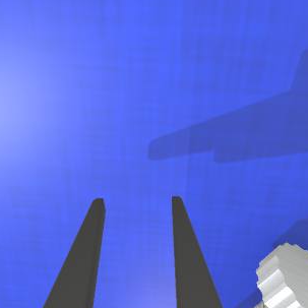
Question: Camera-to-bolt at <297, 307> range?
A) 134 millimetres
B) 68 millimetres
Answer: A

Question: What's the z-distance of the surface at <30, 275> from the camera?
A) 199 millimetres
B) 112 millimetres
Answer: A

Question: Please compare the surface at <164, 125> and the surface at <249, 30> and say which is nearer to the camera.
A) the surface at <249, 30>
B) the surface at <164, 125>
Answer: A

Question: What distance separates the surface at <62, 151> from the camera?
A) 316 millimetres
B) 156 millimetres
Answer: B

Question: How much more depth does the surface at <54, 155> have than the surface at <93, 2>?
A) 9 millimetres
B) 17 millimetres
C) 61 millimetres
D) 32 millimetres
Answer: D

Question: Length of the straight line joining the surface at <164, 125> and the bolt at <297, 307>?
A) 143 millimetres
B) 227 millimetres
C) 90 millimetres
D) 57 millimetres
Answer: C

